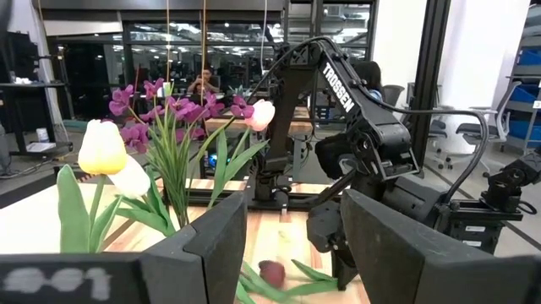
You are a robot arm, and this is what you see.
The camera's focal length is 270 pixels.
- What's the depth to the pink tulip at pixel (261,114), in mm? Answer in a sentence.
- From the viewpoint of this photo, the pink tulip at pixel (261,114) is 398 millimeters away.
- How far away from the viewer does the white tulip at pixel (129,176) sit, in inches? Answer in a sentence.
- In camera coordinates, the white tulip at pixel (129,176) has a depth of 11.7 inches.
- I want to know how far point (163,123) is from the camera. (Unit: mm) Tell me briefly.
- The distance from the camera to point (163,123) is 346 millimeters.
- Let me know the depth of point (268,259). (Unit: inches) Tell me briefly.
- The distance from the camera to point (268,259) is 20.7 inches.
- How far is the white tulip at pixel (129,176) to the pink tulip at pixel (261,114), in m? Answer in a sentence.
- A string stretched from the white tulip at pixel (129,176) to the pink tulip at pixel (261,114) would measure 0.191 meters.
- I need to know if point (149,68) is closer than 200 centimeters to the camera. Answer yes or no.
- no
